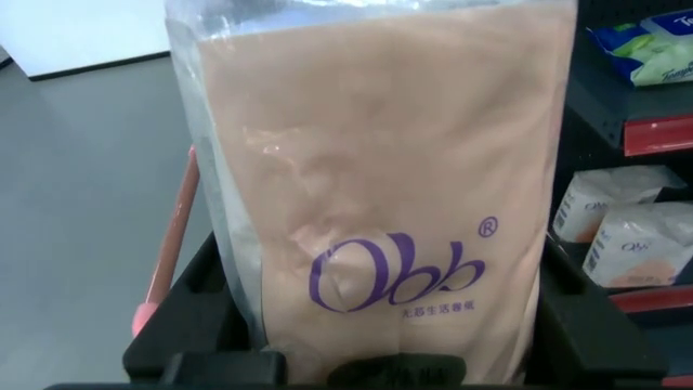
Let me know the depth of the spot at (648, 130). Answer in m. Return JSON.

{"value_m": 0.410}

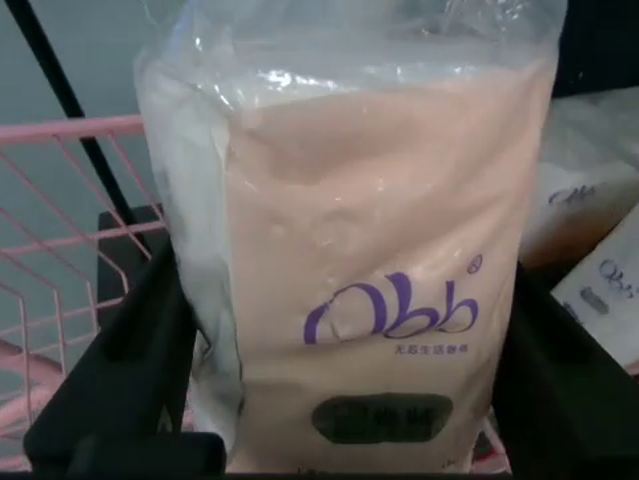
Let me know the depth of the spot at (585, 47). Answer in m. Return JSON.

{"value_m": 0.454}

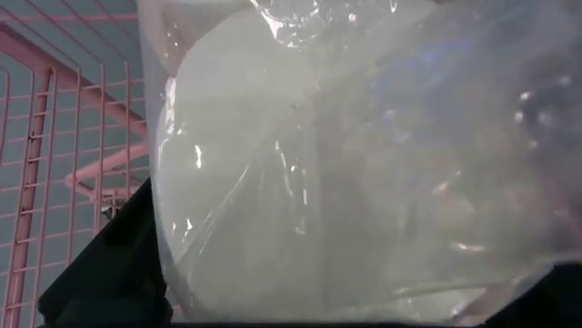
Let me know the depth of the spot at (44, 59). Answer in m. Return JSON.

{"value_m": 0.307}

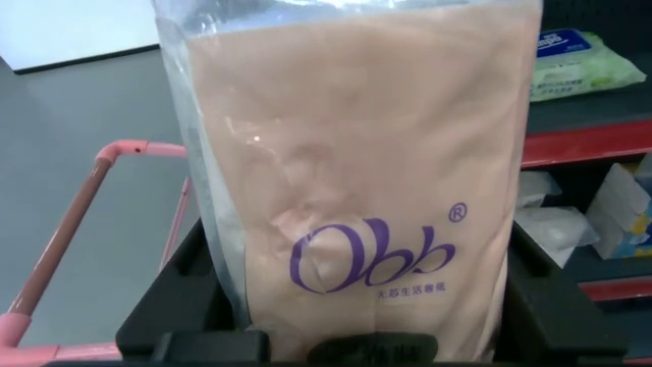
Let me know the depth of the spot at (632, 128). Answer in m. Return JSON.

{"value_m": 0.387}

